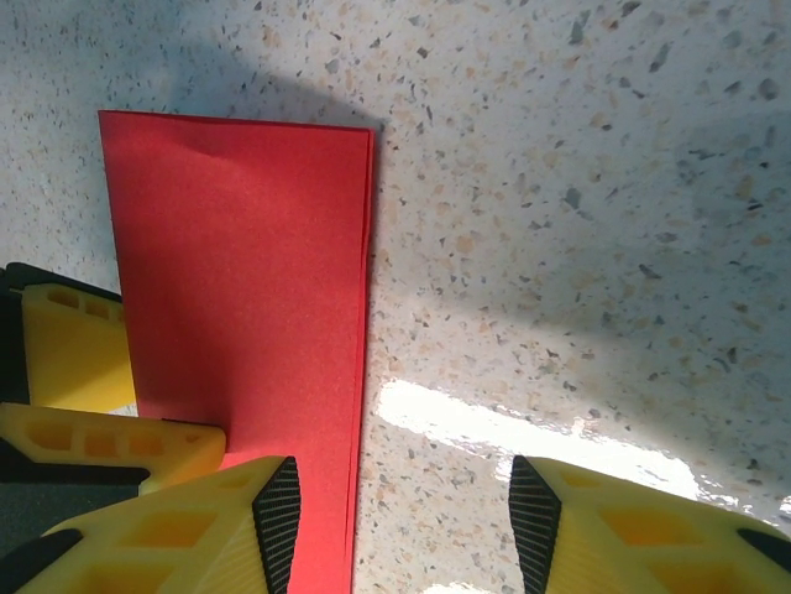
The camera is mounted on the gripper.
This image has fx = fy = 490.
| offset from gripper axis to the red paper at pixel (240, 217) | left by 1.9 in / up by 1.3 in |
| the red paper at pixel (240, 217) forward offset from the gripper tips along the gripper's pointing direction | 2.7 in |
